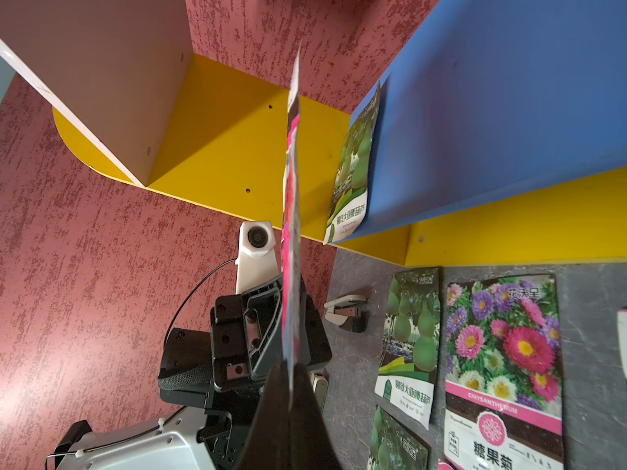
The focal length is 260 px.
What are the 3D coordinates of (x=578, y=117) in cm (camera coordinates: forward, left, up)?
(12.1, -10.9, 4.6)

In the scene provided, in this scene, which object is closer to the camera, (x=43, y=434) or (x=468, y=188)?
(x=468, y=188)

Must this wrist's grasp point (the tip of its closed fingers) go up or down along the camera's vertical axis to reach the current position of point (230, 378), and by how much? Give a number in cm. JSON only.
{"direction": "down", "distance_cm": 5.6}

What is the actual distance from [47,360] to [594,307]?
0.936 m

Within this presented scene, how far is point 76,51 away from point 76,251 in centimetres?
65.2

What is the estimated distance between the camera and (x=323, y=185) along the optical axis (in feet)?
1.318

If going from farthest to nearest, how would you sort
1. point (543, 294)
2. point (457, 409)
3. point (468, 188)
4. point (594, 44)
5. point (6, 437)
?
point (6, 437) → point (457, 409) → point (543, 294) → point (468, 188) → point (594, 44)

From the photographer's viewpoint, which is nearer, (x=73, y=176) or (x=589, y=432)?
(x=589, y=432)

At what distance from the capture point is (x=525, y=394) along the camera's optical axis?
0.247 meters

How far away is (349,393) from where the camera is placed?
498mm

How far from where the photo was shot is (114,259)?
629 millimetres

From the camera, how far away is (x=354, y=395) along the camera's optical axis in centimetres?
48.4

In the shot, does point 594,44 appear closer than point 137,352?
Yes

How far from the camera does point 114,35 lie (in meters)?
0.184

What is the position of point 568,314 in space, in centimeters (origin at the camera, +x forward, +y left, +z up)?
(23.5, -20.2, -5.9)

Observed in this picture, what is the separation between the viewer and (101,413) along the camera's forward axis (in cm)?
59.0

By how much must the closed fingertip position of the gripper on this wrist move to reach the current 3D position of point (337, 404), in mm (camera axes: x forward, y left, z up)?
(429, -54, -258)

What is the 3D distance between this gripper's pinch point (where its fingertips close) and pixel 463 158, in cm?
15.9

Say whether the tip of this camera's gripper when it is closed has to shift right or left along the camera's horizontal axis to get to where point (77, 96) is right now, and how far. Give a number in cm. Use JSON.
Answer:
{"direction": "left", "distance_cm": 15.3}

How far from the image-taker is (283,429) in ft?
0.224

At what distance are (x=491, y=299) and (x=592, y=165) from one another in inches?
8.37

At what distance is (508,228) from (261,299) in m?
0.256

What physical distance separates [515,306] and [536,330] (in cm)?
2.4

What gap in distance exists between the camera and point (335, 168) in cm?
41.1

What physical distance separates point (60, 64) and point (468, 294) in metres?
0.407

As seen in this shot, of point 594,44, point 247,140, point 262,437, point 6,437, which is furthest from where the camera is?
point 6,437

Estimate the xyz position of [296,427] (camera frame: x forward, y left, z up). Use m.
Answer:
(0.068, 0.005, -0.046)
